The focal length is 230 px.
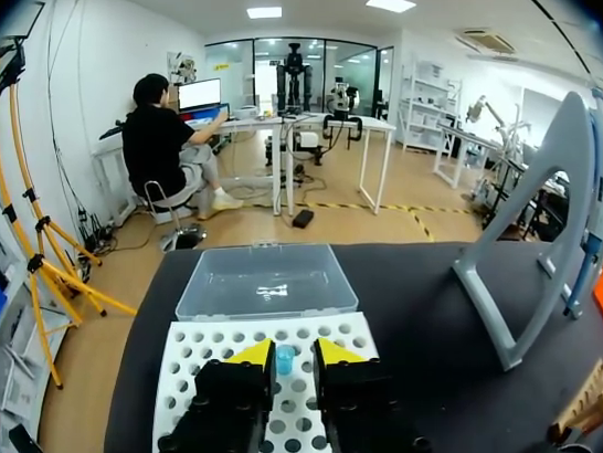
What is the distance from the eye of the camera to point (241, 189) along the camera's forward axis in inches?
87.98

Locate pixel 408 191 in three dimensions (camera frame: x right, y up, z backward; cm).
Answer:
(115.0, 39.8, -234.8)

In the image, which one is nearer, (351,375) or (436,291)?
(351,375)

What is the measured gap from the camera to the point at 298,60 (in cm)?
227.0

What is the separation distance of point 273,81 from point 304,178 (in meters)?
3.65

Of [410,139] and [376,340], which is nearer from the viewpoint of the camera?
[376,340]

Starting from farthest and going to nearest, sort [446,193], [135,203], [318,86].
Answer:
[318,86] → [446,193] → [135,203]

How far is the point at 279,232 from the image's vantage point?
1651mm

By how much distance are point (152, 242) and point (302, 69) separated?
243.9cm

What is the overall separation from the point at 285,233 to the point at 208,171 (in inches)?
27.56

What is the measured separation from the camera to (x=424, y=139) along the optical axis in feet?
12.77

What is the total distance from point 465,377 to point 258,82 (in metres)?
5.80

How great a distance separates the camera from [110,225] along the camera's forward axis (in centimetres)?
165.1

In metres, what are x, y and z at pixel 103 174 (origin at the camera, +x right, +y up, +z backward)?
(-1.765, 0.540, -1.519)

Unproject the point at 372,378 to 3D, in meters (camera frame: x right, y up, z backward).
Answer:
(0.029, -0.060, -0.077)

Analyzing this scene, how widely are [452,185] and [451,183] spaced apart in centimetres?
3.4

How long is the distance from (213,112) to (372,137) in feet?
12.73

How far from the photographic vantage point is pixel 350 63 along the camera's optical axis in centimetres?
446.0

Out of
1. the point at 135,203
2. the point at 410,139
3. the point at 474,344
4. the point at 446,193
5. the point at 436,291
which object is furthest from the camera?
the point at 410,139

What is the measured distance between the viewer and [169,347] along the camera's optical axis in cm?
11.3

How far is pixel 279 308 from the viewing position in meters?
0.20

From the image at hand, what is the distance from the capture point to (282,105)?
260.9 centimetres

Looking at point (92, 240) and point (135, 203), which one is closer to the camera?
point (92, 240)
